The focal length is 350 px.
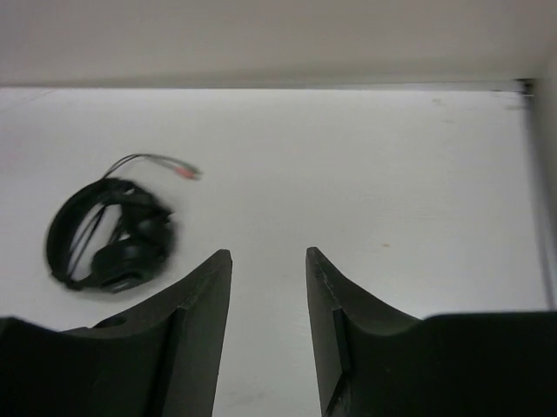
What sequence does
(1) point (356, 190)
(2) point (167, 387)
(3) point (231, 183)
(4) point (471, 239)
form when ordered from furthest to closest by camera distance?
(3) point (231, 183)
(1) point (356, 190)
(4) point (471, 239)
(2) point (167, 387)

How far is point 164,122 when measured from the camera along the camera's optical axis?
1.981 feet

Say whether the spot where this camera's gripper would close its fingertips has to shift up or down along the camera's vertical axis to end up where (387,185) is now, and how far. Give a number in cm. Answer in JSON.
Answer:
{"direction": "up", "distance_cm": 5.4}

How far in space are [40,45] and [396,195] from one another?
2.271 feet

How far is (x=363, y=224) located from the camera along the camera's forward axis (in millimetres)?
441

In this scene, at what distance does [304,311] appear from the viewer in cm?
40.3

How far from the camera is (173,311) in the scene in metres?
0.081

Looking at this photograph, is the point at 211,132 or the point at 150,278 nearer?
the point at 150,278

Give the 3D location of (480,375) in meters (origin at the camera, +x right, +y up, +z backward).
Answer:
(0.018, -0.015, -0.030)

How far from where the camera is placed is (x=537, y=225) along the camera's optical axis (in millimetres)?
403

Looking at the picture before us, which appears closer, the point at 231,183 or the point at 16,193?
the point at 231,183

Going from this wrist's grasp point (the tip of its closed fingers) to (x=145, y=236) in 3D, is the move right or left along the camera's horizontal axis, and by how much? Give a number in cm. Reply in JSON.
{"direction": "left", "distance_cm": 16.0}

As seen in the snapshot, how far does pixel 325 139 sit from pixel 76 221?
1.230 feet

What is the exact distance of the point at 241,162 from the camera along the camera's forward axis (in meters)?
0.528

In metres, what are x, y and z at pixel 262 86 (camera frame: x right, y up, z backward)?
(-0.032, 0.224, -0.615)

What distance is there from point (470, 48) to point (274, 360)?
507 millimetres

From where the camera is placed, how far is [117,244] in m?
0.412

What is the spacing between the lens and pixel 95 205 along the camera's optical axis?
0.484m

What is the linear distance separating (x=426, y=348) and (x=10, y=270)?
63.8cm

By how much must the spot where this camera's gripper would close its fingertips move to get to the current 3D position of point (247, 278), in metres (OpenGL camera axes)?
(-0.036, -0.066, -0.286)

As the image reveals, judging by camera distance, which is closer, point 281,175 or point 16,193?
point 281,175

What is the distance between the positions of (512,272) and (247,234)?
318 mm

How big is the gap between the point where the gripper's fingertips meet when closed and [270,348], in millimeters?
277

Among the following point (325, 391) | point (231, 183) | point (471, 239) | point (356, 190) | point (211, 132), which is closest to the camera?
point (325, 391)

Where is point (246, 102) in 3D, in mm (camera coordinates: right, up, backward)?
(-57, 186, -590)

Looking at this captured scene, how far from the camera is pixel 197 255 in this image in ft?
1.523

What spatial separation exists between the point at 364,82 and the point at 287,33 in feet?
0.489
